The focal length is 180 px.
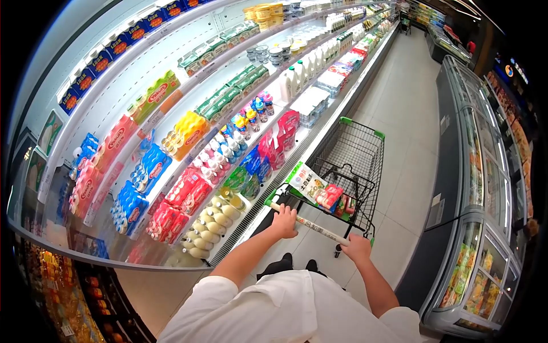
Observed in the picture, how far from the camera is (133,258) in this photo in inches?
30.00

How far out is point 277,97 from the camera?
49.59 inches

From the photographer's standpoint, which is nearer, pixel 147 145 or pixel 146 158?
pixel 146 158

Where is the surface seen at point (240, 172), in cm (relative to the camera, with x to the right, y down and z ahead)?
(-26.0, -5.0, 129.4)

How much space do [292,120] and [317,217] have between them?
1.027 metres

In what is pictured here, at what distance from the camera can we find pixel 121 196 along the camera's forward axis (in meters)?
0.629

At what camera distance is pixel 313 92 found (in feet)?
4.932

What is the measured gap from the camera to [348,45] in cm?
166.4

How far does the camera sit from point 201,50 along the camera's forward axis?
525mm

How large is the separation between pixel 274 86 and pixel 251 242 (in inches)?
42.60

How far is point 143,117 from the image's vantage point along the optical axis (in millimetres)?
470

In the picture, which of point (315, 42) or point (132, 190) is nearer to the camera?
point (132, 190)

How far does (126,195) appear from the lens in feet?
2.026

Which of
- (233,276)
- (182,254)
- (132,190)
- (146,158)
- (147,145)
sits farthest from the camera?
(182,254)

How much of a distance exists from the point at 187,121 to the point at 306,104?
1057 millimetres

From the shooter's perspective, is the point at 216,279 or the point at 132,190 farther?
the point at 132,190

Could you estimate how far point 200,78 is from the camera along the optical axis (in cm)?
57.4

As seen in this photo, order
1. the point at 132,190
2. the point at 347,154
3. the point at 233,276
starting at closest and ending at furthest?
the point at 233,276 → the point at 132,190 → the point at 347,154

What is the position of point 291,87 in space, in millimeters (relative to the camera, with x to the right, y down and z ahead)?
(124, -684, 1190)

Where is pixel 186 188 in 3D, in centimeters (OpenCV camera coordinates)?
(-51.6, 5.2, 94.2)

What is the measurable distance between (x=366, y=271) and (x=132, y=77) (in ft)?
4.727

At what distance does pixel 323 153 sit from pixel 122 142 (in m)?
1.498

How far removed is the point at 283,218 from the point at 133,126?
2.278 feet
